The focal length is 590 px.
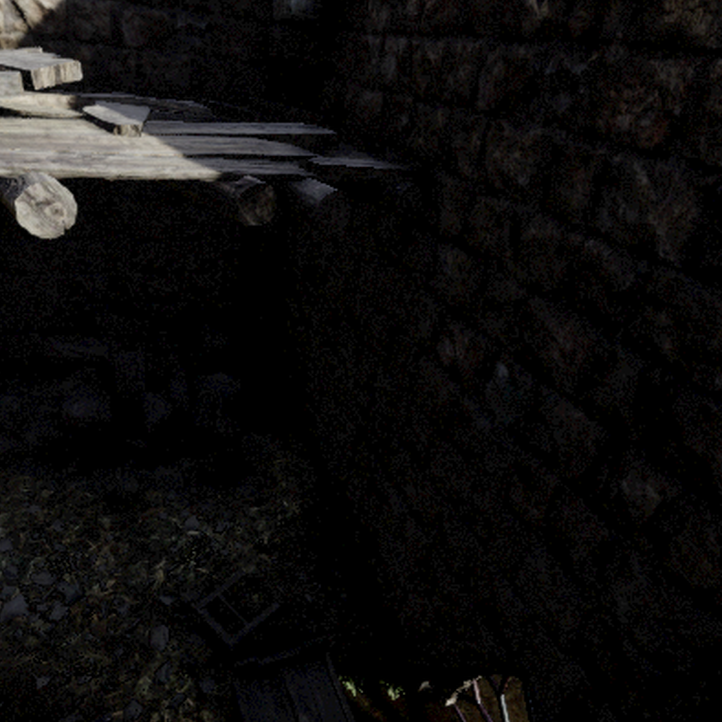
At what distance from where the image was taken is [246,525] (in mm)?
6791

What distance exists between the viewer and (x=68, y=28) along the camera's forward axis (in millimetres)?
6565

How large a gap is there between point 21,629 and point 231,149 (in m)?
4.87

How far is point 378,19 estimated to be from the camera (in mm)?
5690

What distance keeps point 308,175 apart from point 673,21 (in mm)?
2250

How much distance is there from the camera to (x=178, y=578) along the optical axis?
6.05 metres

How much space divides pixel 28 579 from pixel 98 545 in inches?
29.1

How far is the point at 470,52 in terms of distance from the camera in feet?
14.6

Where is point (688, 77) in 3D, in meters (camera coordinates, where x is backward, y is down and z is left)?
(-2.99, -1.37, -1.57)

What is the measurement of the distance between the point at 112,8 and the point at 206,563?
644 centimetres

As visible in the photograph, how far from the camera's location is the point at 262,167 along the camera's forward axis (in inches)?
162

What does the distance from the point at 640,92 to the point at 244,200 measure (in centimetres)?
232

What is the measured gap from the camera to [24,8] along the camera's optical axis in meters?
6.31

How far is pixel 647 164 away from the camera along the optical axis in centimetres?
319

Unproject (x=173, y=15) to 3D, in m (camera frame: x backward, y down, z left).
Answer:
(-6.94, -4.16, 2.30)

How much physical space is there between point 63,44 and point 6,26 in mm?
589

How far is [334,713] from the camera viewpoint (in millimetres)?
5170

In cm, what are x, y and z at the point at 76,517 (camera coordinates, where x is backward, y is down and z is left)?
(-651, 181, 332)
